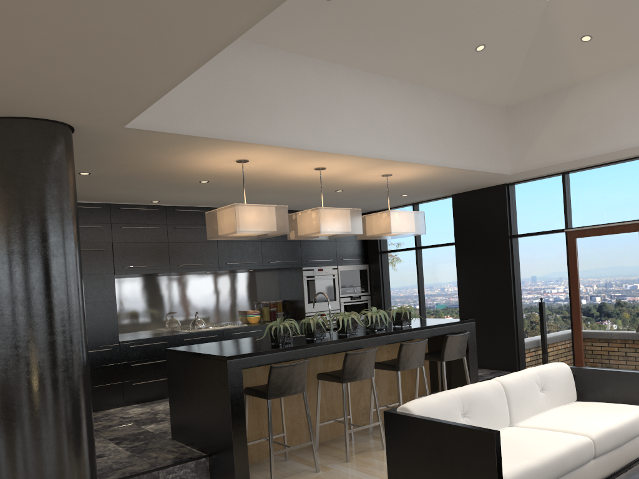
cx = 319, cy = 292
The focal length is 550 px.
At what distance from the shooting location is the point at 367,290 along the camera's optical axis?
30.8ft

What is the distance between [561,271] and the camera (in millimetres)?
6868

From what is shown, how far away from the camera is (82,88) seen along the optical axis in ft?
9.94

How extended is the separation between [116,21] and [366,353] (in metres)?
3.36

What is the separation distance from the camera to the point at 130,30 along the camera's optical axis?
2408mm

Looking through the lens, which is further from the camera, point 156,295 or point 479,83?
point 156,295

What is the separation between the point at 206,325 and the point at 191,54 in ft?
18.7

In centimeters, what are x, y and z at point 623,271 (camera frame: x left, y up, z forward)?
(-343, 23, 622)

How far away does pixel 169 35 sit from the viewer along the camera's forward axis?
2479mm

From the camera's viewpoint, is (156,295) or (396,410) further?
(156,295)

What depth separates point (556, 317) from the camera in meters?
6.96

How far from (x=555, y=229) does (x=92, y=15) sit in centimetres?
606

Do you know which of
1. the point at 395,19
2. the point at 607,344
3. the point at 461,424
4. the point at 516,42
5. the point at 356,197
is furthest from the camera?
the point at 356,197

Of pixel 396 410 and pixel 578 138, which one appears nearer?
pixel 396 410

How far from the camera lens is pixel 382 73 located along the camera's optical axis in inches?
210

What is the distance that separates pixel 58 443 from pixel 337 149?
3240 millimetres

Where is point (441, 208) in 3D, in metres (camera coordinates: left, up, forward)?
(-1.83, 1.27, 8.27)

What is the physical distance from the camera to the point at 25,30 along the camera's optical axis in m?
2.35

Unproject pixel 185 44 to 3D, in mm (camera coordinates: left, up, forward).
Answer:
(630, 1161, 2582)

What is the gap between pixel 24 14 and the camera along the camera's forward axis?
7.26 feet

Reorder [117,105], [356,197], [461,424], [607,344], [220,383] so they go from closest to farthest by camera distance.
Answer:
[461,424]
[117,105]
[220,383]
[607,344]
[356,197]

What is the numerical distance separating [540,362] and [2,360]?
20.2 feet

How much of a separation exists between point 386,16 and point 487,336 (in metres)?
4.61
